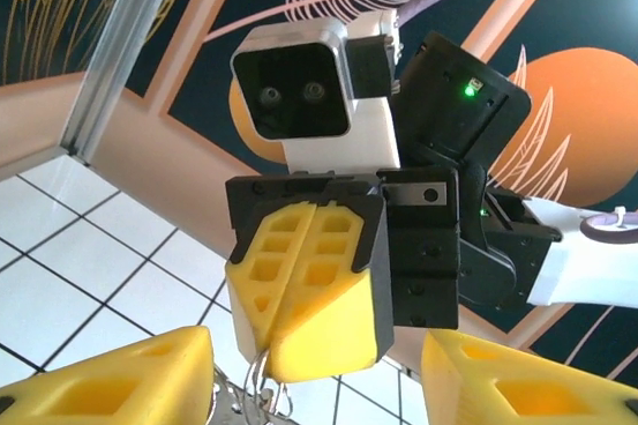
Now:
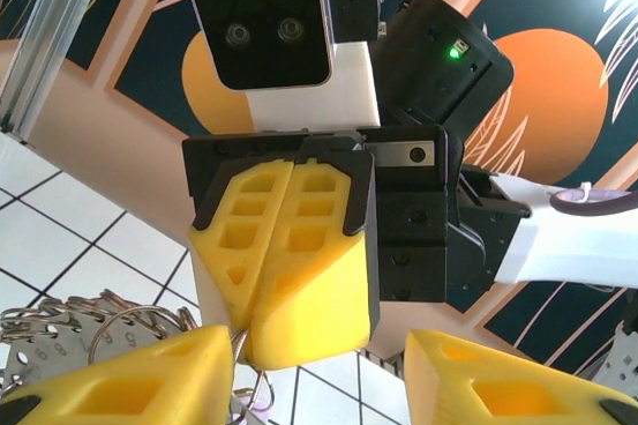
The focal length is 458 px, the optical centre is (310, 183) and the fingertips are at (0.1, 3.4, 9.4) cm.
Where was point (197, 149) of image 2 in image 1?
[238, 188]
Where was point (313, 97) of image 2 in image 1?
[338, 143]
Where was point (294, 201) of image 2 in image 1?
[314, 240]
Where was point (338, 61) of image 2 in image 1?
[358, 113]
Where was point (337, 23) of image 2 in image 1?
[356, 82]
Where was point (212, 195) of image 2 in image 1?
[247, 233]
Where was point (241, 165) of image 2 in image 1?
[273, 206]
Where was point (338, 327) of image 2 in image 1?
[346, 349]
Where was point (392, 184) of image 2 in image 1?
[409, 220]
